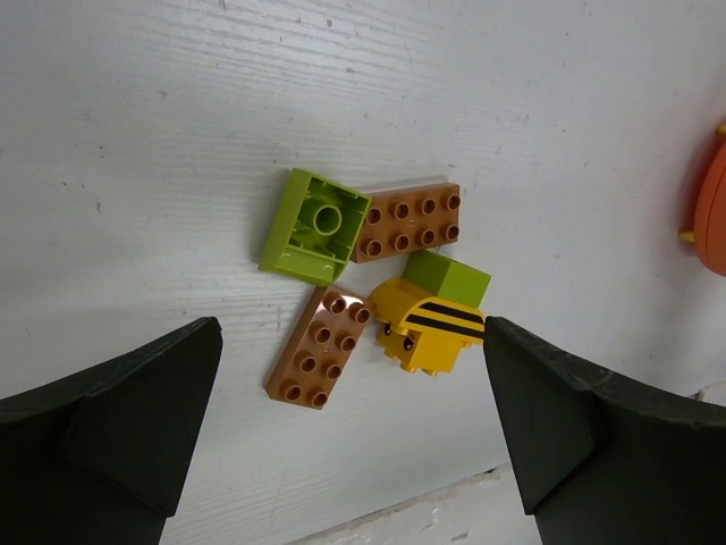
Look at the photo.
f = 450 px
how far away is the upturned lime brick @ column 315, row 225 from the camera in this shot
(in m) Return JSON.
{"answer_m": 0.184}
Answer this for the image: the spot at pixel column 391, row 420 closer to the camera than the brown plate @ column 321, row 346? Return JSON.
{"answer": false}
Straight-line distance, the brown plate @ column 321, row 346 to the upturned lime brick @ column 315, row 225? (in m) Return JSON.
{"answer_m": 0.066}
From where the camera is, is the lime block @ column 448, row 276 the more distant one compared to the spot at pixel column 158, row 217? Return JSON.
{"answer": true}
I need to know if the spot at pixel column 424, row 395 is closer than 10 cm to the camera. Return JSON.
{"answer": false}
